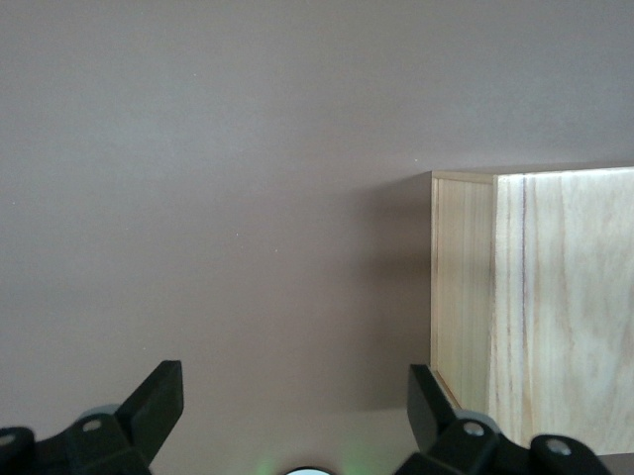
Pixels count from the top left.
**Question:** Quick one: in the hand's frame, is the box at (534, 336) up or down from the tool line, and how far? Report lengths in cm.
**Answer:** down 6.7 cm

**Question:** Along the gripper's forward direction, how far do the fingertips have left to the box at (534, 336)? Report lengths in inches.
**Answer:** 10.1 in

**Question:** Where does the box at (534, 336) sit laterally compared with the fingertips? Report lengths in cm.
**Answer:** right 24.9 cm

